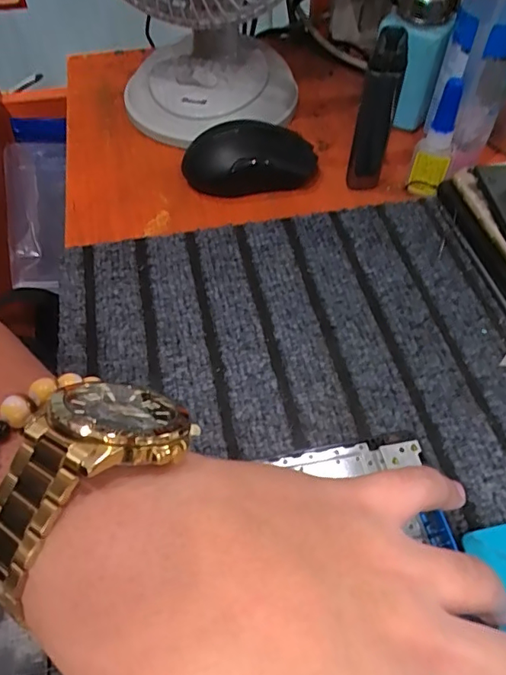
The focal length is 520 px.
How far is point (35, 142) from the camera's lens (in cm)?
60.7

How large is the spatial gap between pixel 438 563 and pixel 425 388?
0.453 ft

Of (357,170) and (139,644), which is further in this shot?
(357,170)

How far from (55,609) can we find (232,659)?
0.044 meters

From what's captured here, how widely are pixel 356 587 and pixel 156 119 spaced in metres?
0.441

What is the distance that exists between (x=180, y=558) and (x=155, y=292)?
230 mm

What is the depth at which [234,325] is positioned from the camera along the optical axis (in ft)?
1.061

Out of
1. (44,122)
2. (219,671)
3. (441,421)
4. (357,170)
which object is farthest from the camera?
(44,122)

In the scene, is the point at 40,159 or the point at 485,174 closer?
the point at 485,174

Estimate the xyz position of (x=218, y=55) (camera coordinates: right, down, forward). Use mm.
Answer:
(-33, -266, 487)

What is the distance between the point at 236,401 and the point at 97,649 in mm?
175

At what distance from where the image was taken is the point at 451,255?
14.27 inches

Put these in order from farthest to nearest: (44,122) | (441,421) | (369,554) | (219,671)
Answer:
(44,122) > (441,421) > (369,554) > (219,671)

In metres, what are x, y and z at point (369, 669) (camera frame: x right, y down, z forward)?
(0.029, 0.082, 0.129)

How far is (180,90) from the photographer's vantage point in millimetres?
481

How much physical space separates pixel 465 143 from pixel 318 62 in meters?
0.249

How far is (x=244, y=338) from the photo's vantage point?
12.49 inches

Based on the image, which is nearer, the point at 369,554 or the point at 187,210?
the point at 369,554

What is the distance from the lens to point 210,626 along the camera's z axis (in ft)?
0.408

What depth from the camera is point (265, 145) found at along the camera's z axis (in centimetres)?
39.9

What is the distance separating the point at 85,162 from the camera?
459mm

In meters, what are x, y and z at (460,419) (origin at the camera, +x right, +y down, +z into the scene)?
(0.114, 0.045, 0.285)

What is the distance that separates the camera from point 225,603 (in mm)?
127
